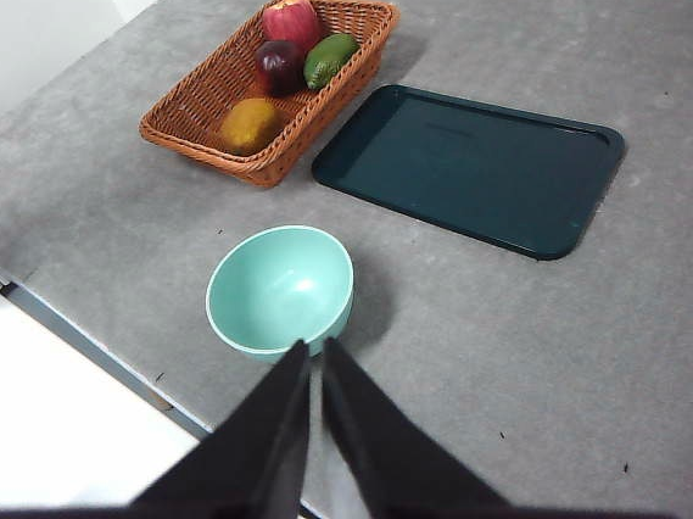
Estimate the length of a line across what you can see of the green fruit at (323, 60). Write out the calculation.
Actual span ≈ 7.5 cm
Endpoints: (305, 82), (348, 34)
Span in the image = sqrt((348 - 305)^2 + (82 - 34)^2) = 64 px
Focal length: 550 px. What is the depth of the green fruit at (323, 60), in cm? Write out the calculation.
Depth = focal length * actual span / span in the image = 550 * 7.5 / 64 = 64.5 cm
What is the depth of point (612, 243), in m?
0.444
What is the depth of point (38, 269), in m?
0.587
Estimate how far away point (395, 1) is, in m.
0.768
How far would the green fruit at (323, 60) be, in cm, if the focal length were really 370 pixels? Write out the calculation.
Depth = focal length * actual span / span in the image = 370 * 7.5 / 64 = 43.4 cm
